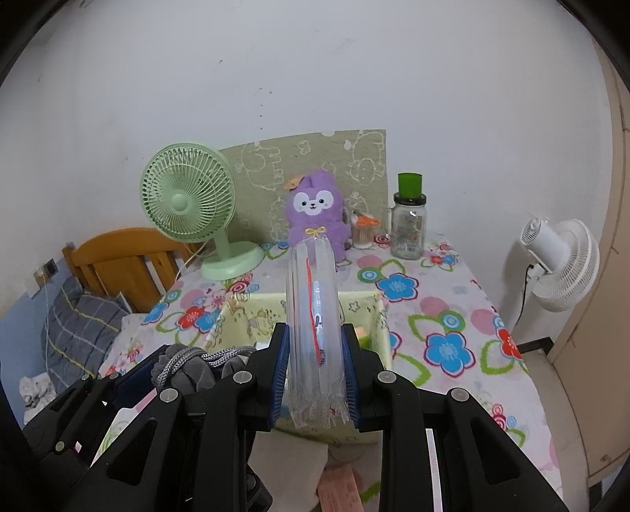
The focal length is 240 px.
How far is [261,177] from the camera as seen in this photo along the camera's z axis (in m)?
0.593

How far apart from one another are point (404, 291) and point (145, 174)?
0.558 metres

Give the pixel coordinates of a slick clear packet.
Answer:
(315,315)

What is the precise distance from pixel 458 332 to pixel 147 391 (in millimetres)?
391

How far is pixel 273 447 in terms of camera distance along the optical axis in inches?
7.13

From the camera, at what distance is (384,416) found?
64 mm

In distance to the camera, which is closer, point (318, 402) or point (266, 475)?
point (318, 402)

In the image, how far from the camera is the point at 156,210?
1.365 ft

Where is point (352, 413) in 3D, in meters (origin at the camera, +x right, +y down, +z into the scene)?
(0.014, 0.050, 0.073)

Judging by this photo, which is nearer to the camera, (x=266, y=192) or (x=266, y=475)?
(x=266, y=475)

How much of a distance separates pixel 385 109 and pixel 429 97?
4.91 inches

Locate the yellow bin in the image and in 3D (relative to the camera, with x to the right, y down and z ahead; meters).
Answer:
(252, 311), at (-0.082, 0.055, 0.316)

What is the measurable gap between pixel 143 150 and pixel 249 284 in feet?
1.845

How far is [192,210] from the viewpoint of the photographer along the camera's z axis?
16.29 inches

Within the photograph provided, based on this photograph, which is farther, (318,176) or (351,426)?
(318,176)

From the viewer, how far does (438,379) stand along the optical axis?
0.861 ft

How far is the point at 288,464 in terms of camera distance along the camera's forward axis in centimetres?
16.9

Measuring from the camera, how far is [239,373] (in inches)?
3.08

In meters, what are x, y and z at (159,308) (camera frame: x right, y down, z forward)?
(-0.351, 0.089, 0.470)
